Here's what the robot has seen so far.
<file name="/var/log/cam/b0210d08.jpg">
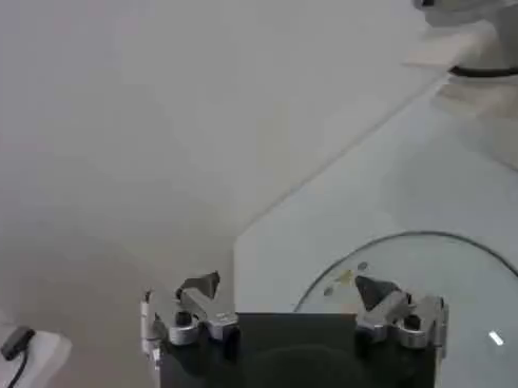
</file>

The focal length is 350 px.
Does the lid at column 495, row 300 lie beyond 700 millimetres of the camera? No.
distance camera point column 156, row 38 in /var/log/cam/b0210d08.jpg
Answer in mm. 598
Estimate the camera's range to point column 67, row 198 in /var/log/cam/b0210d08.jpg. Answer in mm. 724
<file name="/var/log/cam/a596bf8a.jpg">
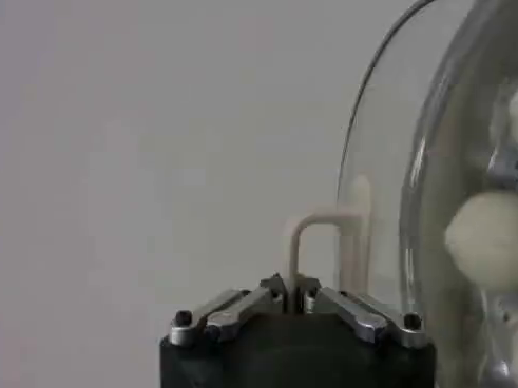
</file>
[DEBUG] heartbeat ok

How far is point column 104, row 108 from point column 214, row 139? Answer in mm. 161
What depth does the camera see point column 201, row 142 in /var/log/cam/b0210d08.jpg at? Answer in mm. 685
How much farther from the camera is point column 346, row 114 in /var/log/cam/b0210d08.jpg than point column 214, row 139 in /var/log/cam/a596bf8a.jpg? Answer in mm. 184
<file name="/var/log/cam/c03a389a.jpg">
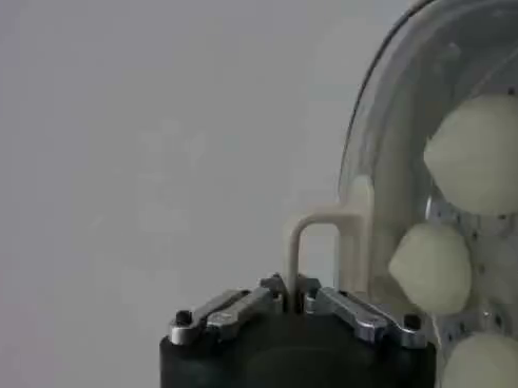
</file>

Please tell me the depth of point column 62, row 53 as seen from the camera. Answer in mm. 481
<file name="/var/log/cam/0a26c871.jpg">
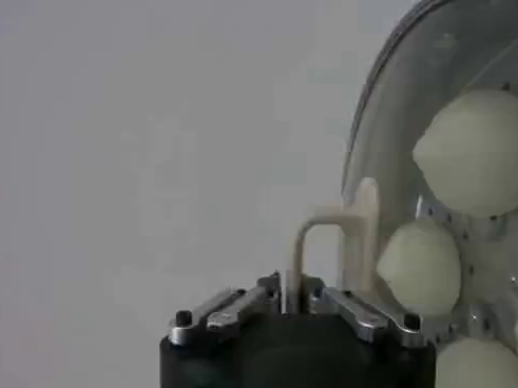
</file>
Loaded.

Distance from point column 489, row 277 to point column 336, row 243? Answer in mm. 316
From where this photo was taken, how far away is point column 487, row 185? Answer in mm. 188
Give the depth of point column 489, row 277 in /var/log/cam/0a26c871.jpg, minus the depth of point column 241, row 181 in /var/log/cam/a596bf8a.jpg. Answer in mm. -286
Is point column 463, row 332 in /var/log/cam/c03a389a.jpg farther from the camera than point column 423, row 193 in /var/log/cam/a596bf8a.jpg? No.
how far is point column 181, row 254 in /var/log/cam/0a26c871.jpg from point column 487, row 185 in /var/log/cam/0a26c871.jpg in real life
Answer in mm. 418
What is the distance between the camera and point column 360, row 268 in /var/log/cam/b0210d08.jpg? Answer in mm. 435
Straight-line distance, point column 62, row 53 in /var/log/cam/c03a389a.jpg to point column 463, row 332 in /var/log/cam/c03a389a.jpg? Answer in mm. 567
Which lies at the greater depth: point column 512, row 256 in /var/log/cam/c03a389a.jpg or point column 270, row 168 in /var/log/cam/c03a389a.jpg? point column 270, row 168 in /var/log/cam/c03a389a.jpg
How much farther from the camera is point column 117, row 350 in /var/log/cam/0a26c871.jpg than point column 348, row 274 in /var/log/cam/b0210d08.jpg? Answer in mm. 102
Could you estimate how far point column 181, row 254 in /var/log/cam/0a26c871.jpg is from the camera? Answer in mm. 518
